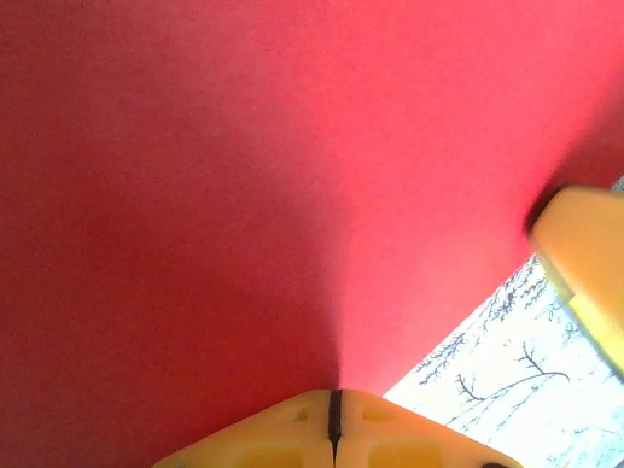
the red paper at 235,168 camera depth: 0.059 m
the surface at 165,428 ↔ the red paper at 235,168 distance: 0.042 m
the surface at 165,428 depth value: 0.072 m
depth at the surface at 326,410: 0.080 m
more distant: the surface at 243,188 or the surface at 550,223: the surface at 550,223
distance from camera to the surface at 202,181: 0.057 m
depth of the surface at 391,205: 0.079 m
